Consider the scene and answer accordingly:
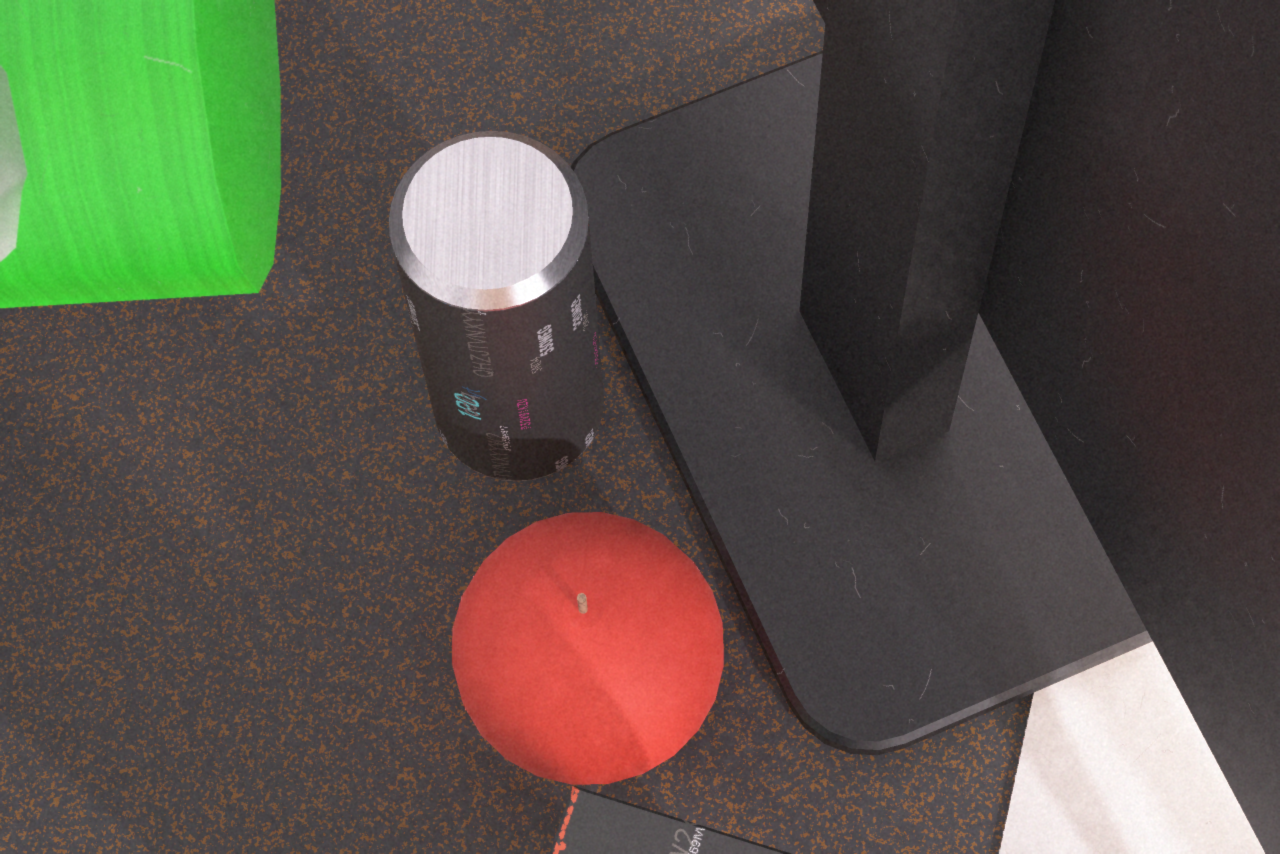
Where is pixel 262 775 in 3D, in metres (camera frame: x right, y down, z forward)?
(-0.112, 0.103, 0.759)

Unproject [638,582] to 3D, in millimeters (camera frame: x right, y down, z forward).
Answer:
(0, 43, 706)

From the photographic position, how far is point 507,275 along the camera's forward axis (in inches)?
26.39

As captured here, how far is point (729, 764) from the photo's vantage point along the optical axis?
0.757 meters

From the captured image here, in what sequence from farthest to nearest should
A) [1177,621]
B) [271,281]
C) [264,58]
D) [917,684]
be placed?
[271,281], [917,684], [1177,621], [264,58]

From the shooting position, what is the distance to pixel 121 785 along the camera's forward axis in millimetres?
759

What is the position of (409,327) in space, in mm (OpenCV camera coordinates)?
(-73, -31, 813)

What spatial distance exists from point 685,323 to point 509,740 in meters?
0.155

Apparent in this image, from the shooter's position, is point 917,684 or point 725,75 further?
point 725,75

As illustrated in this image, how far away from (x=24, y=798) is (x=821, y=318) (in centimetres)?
27.6

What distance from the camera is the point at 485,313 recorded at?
67.3cm

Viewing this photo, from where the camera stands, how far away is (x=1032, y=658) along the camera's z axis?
755 millimetres

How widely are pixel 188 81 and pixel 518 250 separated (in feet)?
0.988

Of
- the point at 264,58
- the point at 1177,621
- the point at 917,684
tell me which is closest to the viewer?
the point at 264,58

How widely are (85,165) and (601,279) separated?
429mm

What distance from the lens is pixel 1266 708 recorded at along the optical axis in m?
0.605

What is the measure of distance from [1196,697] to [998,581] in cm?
11.8

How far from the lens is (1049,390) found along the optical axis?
0.672 m

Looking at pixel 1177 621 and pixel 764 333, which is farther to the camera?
pixel 764 333

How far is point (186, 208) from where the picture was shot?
387 mm

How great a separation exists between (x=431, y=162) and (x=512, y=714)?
0.500 feet

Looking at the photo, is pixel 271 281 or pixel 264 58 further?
pixel 271 281

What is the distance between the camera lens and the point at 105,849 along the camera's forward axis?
29.58 inches
